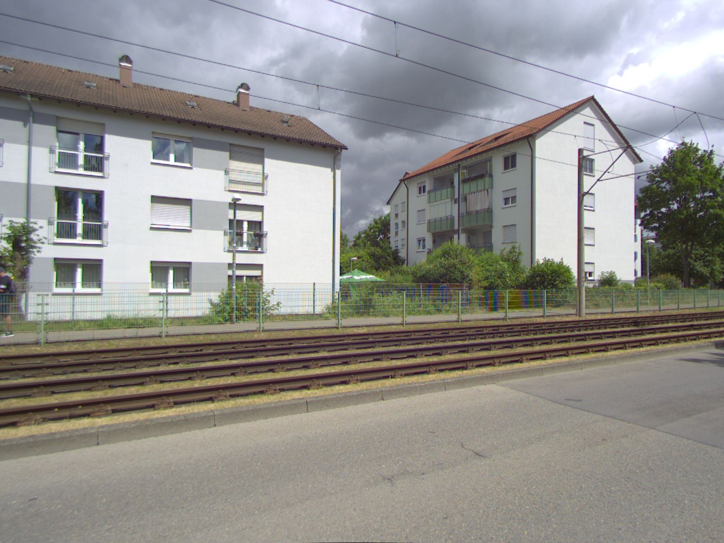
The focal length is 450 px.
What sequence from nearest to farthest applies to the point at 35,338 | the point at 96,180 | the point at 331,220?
the point at 35,338 → the point at 96,180 → the point at 331,220

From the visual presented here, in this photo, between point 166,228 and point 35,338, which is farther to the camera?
point 166,228

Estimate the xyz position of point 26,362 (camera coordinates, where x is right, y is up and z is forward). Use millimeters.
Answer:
(-6278, -1647, 8328)

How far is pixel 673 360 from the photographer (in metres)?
8.00

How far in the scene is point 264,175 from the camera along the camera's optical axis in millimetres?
21974

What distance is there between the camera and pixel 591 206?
3636cm

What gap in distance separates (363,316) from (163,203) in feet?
35.0

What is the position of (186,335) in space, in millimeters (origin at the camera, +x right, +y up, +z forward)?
(-4515, -1574, 11451)

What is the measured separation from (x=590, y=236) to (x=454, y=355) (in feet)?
105

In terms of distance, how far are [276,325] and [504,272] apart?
15.8 metres

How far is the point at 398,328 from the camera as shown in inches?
525

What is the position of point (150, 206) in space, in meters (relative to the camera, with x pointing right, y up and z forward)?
(-9.34, 2.74, 19.64)

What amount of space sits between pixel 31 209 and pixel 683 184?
50.2 meters

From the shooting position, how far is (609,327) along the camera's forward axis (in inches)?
535

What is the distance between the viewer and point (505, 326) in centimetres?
1354

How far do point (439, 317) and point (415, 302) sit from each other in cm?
309

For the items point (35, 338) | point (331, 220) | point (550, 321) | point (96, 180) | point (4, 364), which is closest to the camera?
point (4, 364)

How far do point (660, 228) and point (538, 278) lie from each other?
2870cm

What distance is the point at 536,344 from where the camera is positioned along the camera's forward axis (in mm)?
10984

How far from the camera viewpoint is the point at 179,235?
20.0 m

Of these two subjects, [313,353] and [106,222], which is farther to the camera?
[106,222]

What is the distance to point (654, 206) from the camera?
47.7 m

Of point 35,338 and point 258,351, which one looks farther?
point 35,338
